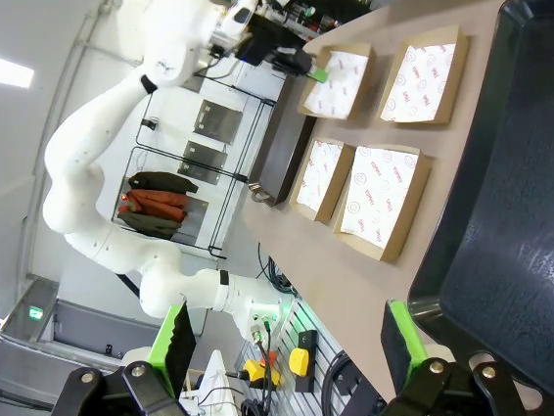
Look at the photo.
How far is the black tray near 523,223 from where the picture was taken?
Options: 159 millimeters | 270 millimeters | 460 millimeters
270 millimeters
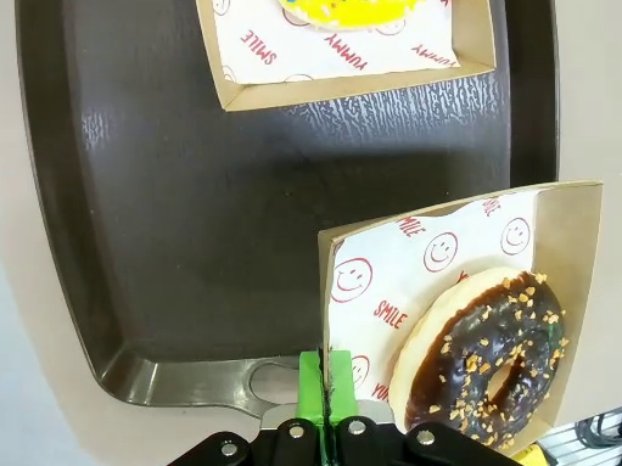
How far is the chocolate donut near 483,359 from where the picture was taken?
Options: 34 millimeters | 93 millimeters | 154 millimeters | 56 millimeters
154 millimeters
